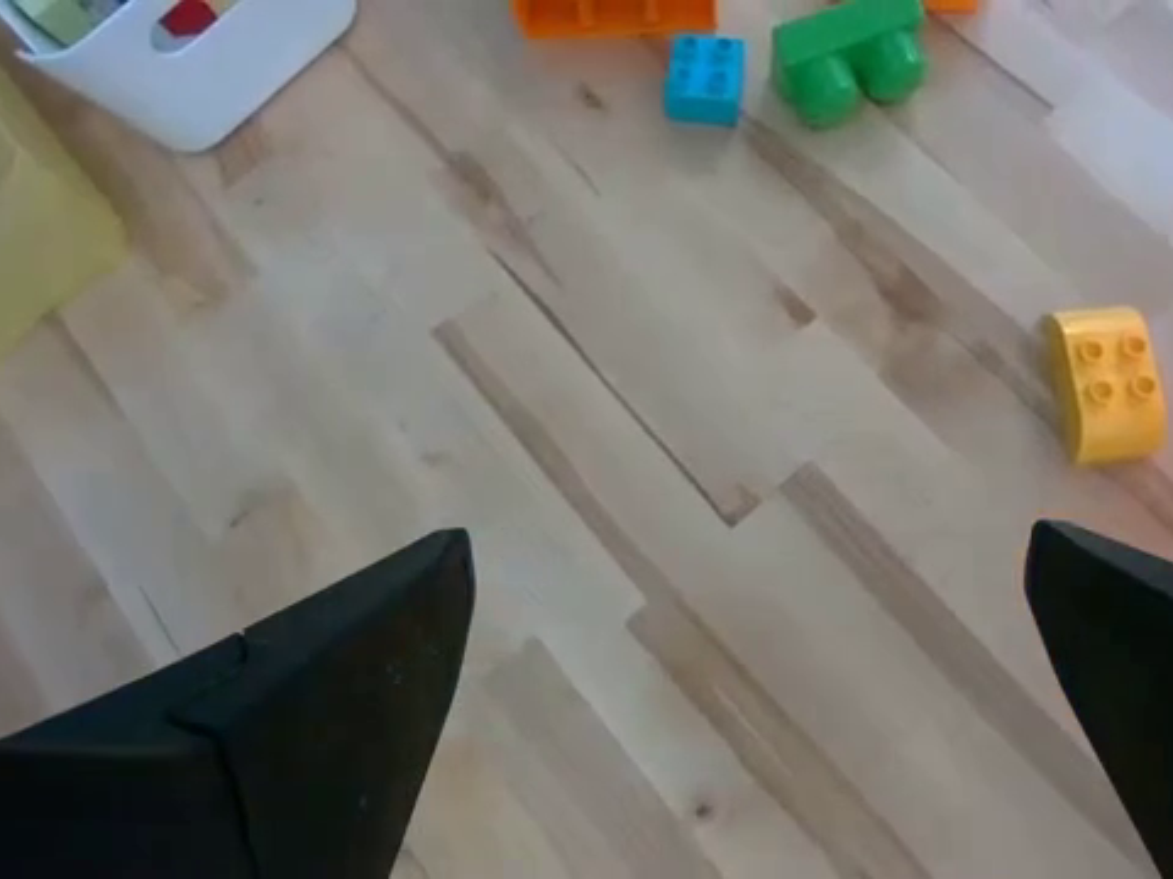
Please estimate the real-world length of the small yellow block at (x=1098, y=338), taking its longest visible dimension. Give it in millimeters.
Around 59 mm.
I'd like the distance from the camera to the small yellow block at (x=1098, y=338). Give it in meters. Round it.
Around 0.31 m.
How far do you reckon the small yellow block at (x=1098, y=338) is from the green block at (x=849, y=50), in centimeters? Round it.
Around 16 cm.
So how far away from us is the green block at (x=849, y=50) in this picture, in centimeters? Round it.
Around 34 cm.
